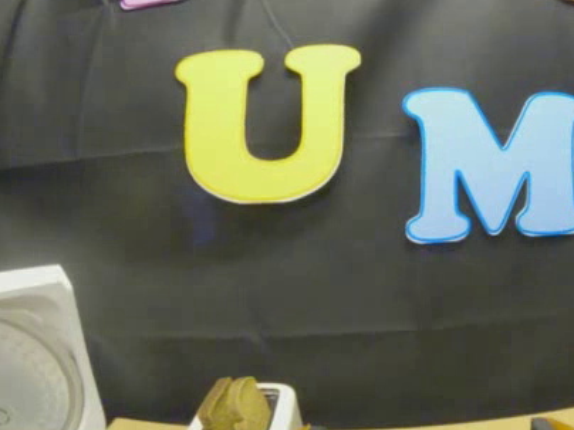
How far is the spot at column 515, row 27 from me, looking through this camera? It's roughly 0.747 meters from the lens.
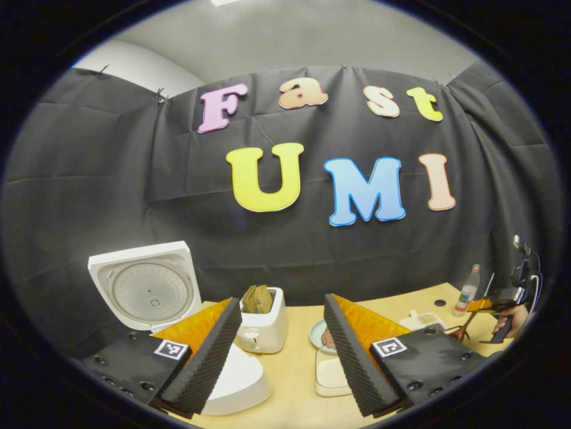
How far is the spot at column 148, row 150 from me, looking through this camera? It's roughly 0.863 meters from the lens.
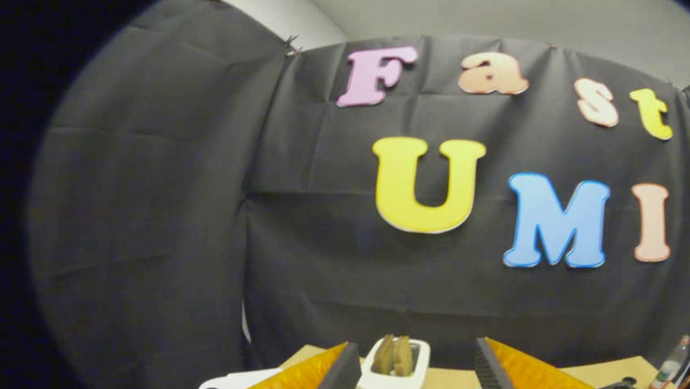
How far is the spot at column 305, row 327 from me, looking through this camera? It's roughly 0.880 meters from the lens.
